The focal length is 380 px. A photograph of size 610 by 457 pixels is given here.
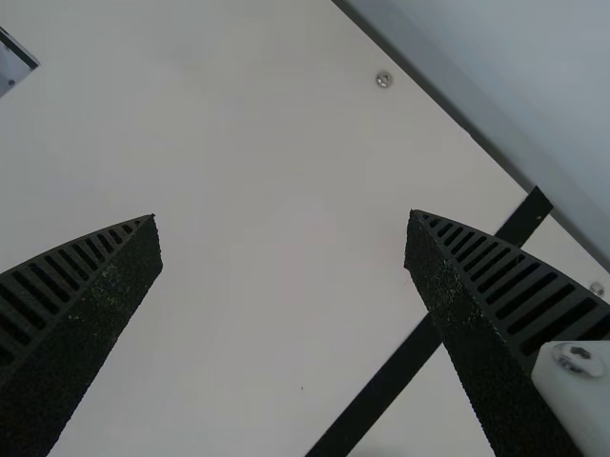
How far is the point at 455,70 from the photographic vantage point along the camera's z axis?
33.3 centimetres

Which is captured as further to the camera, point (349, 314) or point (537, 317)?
point (349, 314)

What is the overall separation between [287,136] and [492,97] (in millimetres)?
186

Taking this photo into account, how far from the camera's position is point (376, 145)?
306 millimetres

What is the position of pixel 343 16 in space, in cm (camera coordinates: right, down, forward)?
(3.2, -17.6, 31.0)

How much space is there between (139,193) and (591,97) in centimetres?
33.8

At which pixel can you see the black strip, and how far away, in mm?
[381,388], 294 mm

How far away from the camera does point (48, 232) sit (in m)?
0.270

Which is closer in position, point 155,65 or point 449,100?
point 155,65

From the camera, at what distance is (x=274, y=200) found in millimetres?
293

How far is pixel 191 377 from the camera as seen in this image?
0.907 feet

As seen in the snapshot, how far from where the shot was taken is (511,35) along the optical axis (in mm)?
273

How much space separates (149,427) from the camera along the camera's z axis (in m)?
0.271

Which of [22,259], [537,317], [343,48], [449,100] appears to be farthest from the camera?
[449,100]

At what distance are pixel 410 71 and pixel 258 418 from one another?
12.51 inches

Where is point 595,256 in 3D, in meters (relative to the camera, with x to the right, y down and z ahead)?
(0.268, 0.026, 0.342)

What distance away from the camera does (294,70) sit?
0.301 meters

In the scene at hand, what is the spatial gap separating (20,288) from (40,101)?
10.33 inches
